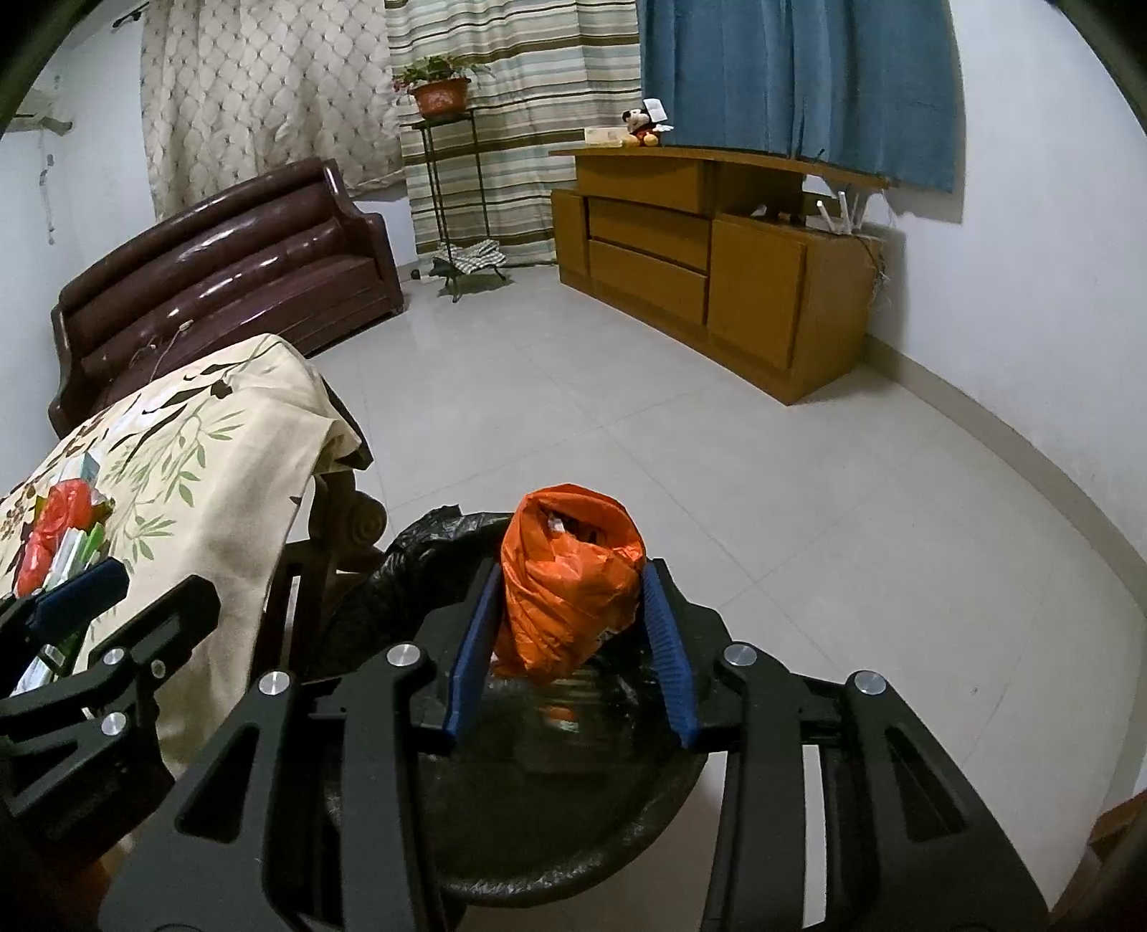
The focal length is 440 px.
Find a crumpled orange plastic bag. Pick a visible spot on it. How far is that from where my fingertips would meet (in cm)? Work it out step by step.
Where the fingertips would meet: at (577, 585), depth ≈ 12.9 cm
Crumpled orange plastic bag: at (574, 581), depth ≈ 10.2 cm
Ahead = object depth - fingertip depth = 10.2 - 12.9 = -2.7 cm
Right of the fingertips ≈ -0.1 cm
Down from the fingertips ≈ -0.9 cm
Total distance = √(ahead² + right² + down²) = √((-2.7)² + (-0.1)² + (-0.9)²) = 2.8 cm
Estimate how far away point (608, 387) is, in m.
1.308
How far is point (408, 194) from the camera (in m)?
2.090
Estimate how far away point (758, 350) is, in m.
1.172
